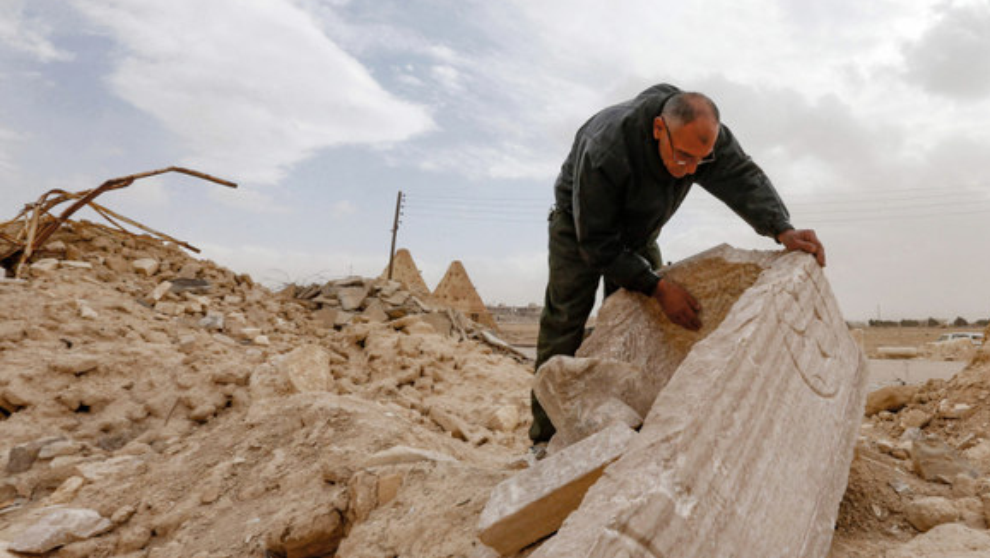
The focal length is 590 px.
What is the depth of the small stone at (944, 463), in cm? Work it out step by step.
Edges: (910, 461), (977, 474)
Actual size ≈ 30.9 cm
Apparent size = √((977 - 910)² + (474 - 461)²) = 68 px
Depth = focal length × actual size / apparent size = 590 × 30.9 / 68 = 268.1 cm
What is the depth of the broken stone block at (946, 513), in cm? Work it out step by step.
Edges: (903, 516), (982, 509)
Actual size ≈ 27.0 cm
Apparent size = √((982 - 903)² + (516 - 509)²) = 79 px
Depth = focal length × actual size / apparent size = 590 × 27.0 / 79 = 201.6 cm
